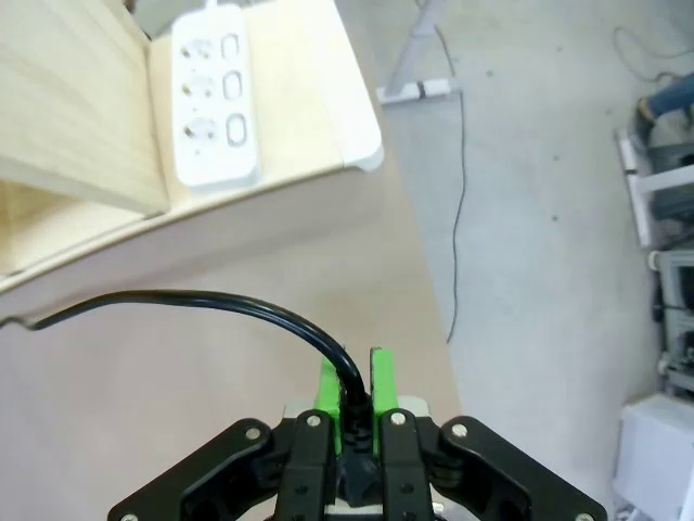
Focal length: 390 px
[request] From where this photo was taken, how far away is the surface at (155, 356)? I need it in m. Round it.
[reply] 0.39 m.
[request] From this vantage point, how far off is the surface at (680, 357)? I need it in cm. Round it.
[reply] 125 cm.
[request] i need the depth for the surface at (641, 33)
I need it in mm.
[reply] 1427 mm.
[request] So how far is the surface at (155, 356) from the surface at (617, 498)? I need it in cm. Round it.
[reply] 216 cm.
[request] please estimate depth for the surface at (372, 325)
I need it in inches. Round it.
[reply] 16 in.
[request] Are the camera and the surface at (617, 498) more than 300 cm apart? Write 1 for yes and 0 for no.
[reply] 0
